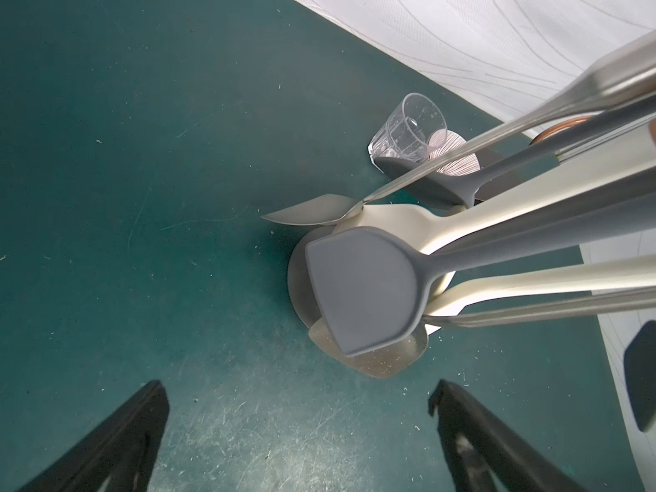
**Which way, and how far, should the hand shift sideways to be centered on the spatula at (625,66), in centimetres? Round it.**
Right: 13 cm

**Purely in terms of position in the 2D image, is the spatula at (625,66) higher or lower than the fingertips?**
Higher

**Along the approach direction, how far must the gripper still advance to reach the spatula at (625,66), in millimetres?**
Roughly 62 mm

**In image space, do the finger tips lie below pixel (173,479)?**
No

